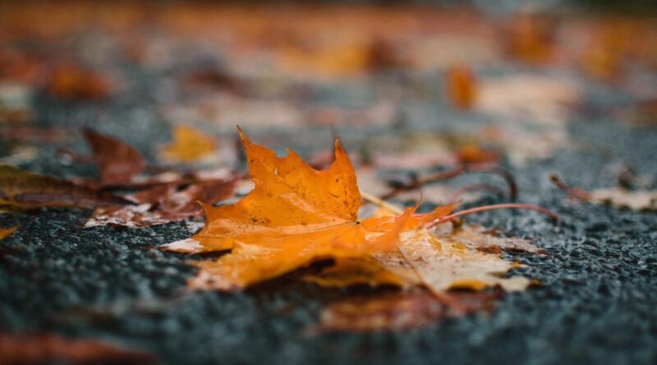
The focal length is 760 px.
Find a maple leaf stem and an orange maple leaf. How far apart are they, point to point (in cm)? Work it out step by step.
Maple leaf stem: pixel (493, 207), depth ≈ 26.3 cm
Orange maple leaf: pixel (291, 221), depth ≈ 24.0 cm
Difference in the image plane ≈ 6.9 cm
Depth difference = 26.3 - 24.0 = 2.3 cm
Distance = √(difference in the image plane² + depth difference²) = √(6.9² + 2.3²) = 7.3 cm
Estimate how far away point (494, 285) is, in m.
0.223
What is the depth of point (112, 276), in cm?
22.0
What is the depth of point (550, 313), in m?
0.212
